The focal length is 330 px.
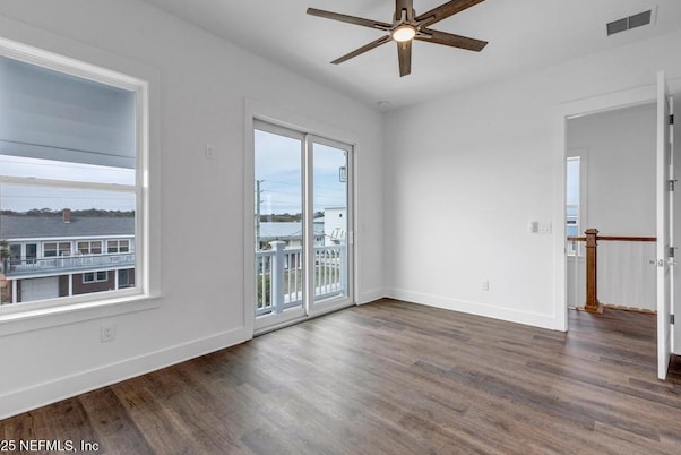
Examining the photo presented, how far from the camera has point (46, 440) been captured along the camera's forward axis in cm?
178

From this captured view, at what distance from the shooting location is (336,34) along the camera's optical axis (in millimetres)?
2988

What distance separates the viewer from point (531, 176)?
3.84 metres

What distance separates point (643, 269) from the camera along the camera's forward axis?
15.2 feet

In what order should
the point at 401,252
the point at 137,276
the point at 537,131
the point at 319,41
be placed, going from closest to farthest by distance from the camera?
the point at 137,276 < the point at 319,41 < the point at 537,131 < the point at 401,252

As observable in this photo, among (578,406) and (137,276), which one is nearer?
(578,406)

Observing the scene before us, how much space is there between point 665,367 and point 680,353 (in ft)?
2.78

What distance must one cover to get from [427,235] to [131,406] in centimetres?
386

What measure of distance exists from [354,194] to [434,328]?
6.91ft

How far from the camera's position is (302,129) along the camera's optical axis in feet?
12.9

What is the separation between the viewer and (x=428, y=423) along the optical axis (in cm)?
196

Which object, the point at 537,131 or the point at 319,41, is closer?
the point at 319,41

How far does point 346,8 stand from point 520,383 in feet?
10.6

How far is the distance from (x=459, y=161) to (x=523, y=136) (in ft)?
2.57

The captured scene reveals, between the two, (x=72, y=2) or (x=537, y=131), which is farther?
(x=537, y=131)

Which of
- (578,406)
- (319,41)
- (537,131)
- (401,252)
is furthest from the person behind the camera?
(401,252)

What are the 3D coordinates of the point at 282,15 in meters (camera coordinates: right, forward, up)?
(-0.49, 2.73, 1.79)

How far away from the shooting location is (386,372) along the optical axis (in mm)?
2611

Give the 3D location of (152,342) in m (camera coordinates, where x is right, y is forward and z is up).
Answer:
(-1.53, 2.62, -0.93)

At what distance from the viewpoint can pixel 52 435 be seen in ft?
5.99

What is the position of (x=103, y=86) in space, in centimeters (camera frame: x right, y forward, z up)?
(-183, 247, 109)

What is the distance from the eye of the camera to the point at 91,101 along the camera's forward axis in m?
2.42

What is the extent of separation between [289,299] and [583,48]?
13.5 feet
